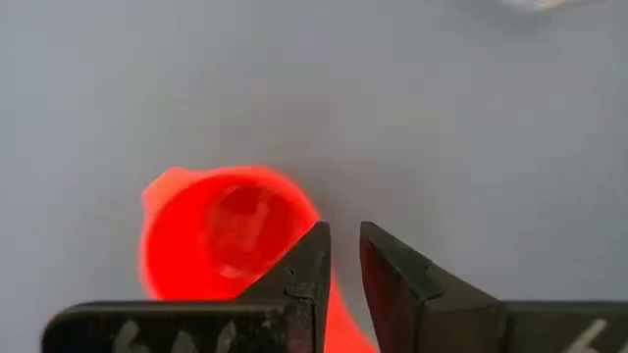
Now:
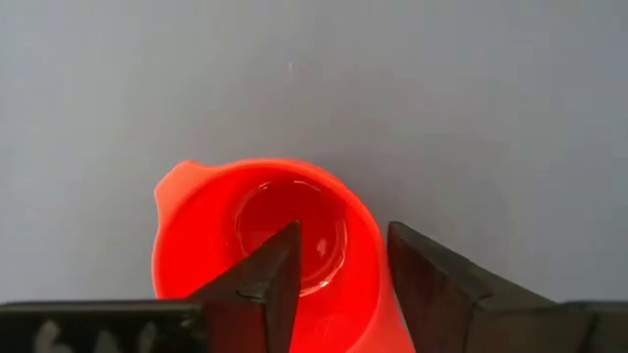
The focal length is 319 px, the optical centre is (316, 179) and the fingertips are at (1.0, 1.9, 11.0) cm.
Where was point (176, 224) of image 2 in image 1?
[164, 221]
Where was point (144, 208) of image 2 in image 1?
[127, 210]
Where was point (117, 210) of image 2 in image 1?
[102, 210]
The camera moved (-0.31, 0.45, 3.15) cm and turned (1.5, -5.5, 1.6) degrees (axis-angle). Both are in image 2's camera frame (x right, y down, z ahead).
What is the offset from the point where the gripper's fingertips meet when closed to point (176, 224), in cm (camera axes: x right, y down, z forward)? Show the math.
Same point in image 1: (164, 221)
Lens distortion: small
Without the rotation = (164, 221) rotated by (-1.5, 5.5, -1.6) degrees = (201, 231)
Shift in x = 201 - 176 = 25 px
Pixels from centre = 201 - 316 = -115 px
Depth = (focal length · move right - pixels from centre · move ahead) / shift = (319 · (-0.31) - (-115) · 3.15) / 25 = (-98.89 - (-362.25)) / 25 = 263.36 / 25 = 10.5 cm
Right of the camera = (x - centre x) · depth / focal length = (176 - 316) · 10.5 / 319 = -4.6 cm
Down from the camera = (y - centre y) · depth / focal length = (224 - 179) · 10.5 / 319 = 1.5 cm
Offset = (right, down, depth) - fingertips = (-4.6, 1.5, 10.5) - (1.0, 1.9, 11.0) = (-5.6, -0.4, -0.5) cm
Between the fingers? no
